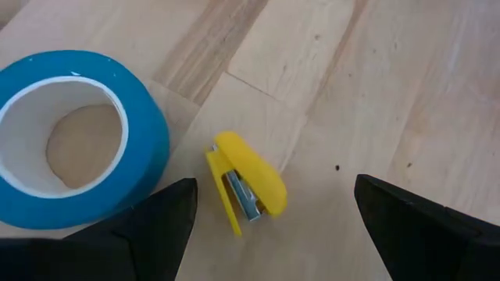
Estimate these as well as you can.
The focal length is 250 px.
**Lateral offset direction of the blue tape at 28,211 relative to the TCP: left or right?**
Left.

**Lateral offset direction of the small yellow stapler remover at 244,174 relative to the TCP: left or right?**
Left.

